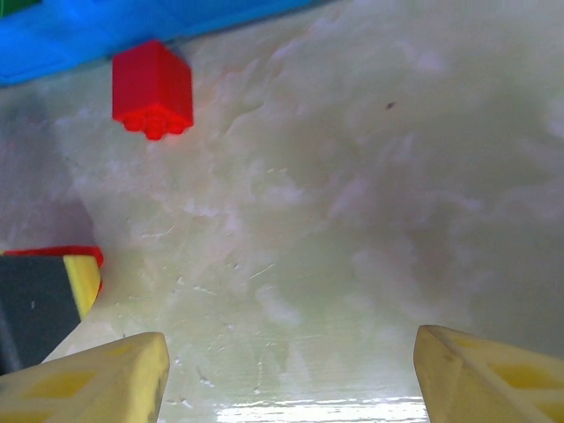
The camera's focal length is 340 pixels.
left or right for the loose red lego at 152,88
Left
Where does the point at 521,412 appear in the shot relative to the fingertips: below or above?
Below
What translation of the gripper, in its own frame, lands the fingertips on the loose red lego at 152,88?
Left by 70 mm, up by 56 mm, forward by 119 mm
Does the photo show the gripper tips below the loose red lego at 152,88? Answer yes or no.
Yes
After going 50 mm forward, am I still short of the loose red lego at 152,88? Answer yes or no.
Yes
